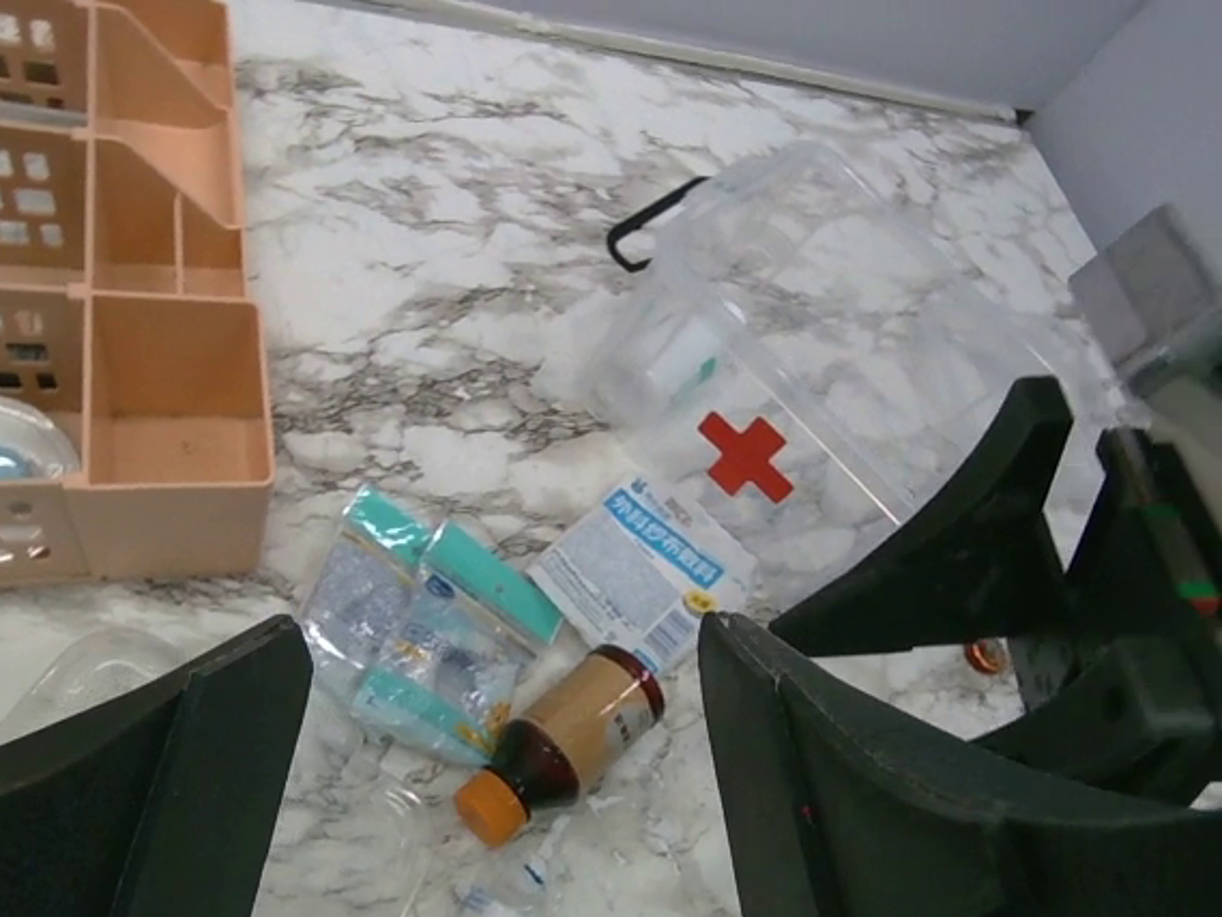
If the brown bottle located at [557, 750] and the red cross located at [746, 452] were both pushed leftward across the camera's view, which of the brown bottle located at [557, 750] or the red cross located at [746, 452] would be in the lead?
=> the brown bottle
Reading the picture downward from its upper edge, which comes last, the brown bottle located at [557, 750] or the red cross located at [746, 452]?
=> the brown bottle
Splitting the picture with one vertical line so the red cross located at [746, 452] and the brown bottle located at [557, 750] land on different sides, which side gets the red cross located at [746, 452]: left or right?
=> right
